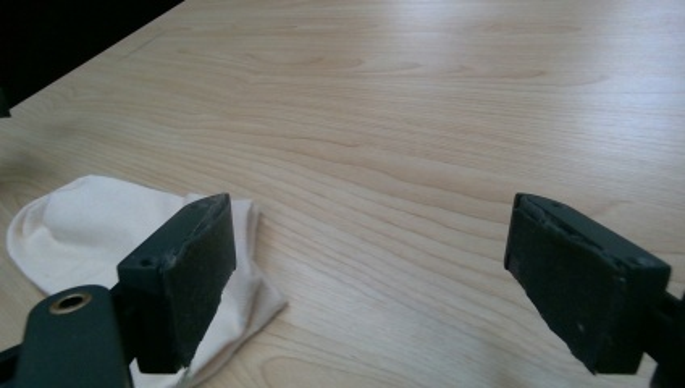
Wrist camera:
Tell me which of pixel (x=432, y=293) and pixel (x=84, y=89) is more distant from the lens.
Pixel (x=84, y=89) is more distant.
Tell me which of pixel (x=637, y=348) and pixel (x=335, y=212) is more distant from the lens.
Pixel (x=335, y=212) is more distant.
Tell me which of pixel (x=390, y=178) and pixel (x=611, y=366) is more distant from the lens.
Pixel (x=390, y=178) is more distant.
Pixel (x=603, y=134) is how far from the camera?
17.8 centimetres.
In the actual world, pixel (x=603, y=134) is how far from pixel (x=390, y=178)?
Close to 11.0 centimetres.
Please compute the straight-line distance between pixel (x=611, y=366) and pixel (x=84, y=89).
Just about 51.9 centimetres.
